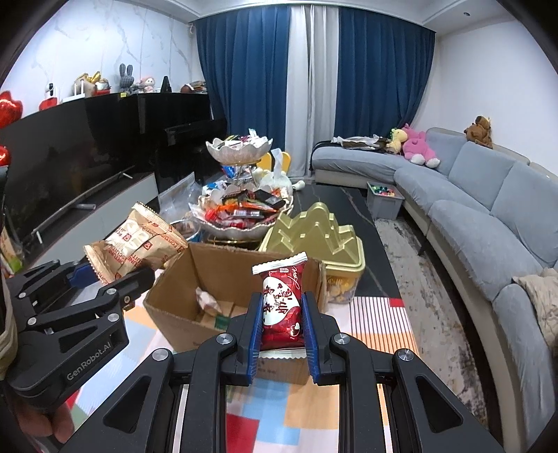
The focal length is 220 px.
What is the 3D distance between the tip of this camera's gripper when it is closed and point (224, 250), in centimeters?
23.8

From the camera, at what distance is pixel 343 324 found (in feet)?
1.28

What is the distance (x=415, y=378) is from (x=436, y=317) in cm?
108.0

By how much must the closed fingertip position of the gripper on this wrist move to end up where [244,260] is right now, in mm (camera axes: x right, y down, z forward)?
(-62, -3, 220)

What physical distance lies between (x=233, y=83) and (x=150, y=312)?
8.808 ft

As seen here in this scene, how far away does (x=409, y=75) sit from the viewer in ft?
5.49

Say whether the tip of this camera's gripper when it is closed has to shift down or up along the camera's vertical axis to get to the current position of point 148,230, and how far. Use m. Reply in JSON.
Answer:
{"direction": "up", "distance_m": 0.044}

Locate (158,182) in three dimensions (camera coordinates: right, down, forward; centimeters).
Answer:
(-104.3, -48.3, 154.8)

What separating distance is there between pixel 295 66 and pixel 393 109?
126.6cm

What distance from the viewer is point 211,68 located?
1974mm

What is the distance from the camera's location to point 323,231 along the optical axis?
0.39 m

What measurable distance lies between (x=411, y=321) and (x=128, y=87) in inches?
102.04

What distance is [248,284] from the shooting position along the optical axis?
377 millimetres

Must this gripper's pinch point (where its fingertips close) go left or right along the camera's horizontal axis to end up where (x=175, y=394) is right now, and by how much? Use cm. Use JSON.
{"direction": "left", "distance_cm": 3.9}

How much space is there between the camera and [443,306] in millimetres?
851

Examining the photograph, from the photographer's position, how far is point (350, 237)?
1.287ft

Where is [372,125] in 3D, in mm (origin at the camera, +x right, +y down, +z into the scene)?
(1096, -1400, 2187)

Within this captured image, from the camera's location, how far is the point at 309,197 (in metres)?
0.91

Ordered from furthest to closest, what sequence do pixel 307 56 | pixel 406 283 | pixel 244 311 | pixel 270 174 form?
pixel 307 56 > pixel 406 283 > pixel 270 174 > pixel 244 311

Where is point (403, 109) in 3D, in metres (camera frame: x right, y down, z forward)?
(1.465, -1.577, 1.937)

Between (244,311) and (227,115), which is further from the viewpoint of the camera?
(227,115)

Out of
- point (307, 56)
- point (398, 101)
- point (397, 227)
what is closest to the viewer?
point (397, 227)

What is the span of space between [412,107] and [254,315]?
9.722 ft

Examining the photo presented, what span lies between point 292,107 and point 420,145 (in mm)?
1473

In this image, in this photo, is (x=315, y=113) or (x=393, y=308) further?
(x=315, y=113)

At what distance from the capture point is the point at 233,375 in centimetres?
6.1

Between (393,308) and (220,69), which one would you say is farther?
(220,69)
